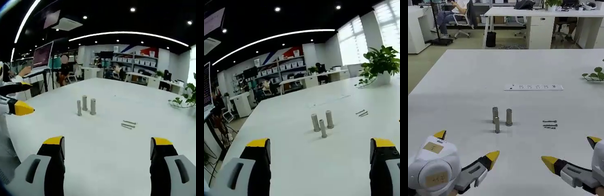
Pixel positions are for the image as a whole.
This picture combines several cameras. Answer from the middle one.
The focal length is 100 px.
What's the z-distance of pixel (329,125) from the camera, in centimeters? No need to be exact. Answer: Estimated at 33cm.
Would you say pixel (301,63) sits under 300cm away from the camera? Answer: No
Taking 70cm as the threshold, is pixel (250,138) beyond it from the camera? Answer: No
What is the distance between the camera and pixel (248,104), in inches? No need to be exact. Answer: Roughly 129in.
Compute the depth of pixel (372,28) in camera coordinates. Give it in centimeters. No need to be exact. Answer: Roughly 177cm.
